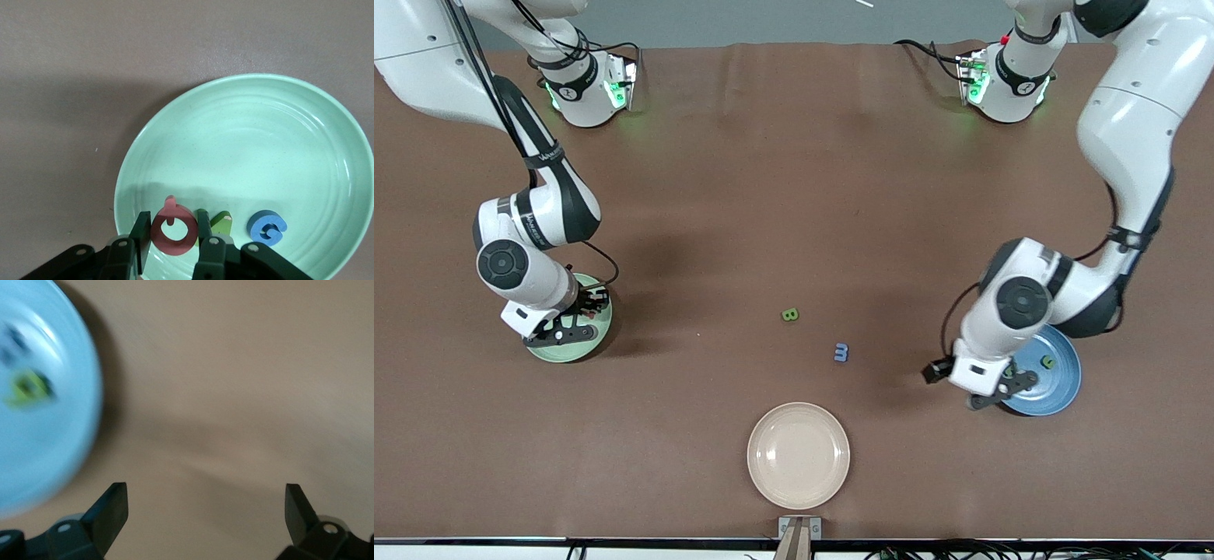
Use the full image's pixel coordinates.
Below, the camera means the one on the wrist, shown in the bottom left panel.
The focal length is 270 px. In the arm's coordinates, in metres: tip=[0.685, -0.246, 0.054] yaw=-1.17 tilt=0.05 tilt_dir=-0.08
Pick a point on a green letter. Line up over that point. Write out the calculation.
Green letter: at (28, 387)
Going straight down, the gripper lands at: (209, 468)
Error right in the image ≈ -0.140 m
Error up in the image ≈ 0.071 m
Image right, in the arm's axes = (cos(yaw), sin(yaw)) = (cos(-1.17), sin(-1.17)) = (0.390, -0.921)
Image up, in the arm's axes = (-sin(yaw), cos(yaw)) = (0.921, 0.390)
Move = error right * image right + error up * image up = -0.140 * (0.390, -0.921) + 0.071 * (0.921, 0.390) = (0.011, 0.157) m
Goal = tip + move = (0.685, -0.246) + (0.011, 0.157) = (0.696, -0.089) m
Distance to move = sqrt(0.011^2 + 0.157^2) = 0.157 m
Lined up before moving (within 0.02 m)? 0.157 >= 0.02, so no
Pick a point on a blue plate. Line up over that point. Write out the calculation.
Blue plate: at (41, 435)
Going straight down, the gripper lands at: (209, 468)
Error right in the image ≈ -0.132 m
Error up in the image ≈ 0.033 m
Image right, in the arm's axes = (cos(yaw), sin(yaw)) = (cos(-1.17), sin(-1.17)) = (0.390, -0.921)
Image up, in the arm's axes = (-sin(yaw), cos(yaw)) = (0.921, 0.390)
Move = error right * image right + error up * image up = -0.132 * (0.390, -0.921) + 0.033 * (0.921, 0.390) = (-0.021, 0.134) m
Goal = tip + move = (0.685, -0.246) + (-0.021, 0.134) = (0.664, -0.112) m
Distance to move = sqrt((-0.021)^2 + 0.134^2) = 0.136 m
Lined up before moving (within 0.02 m)? 0.136 >= 0.02, so no
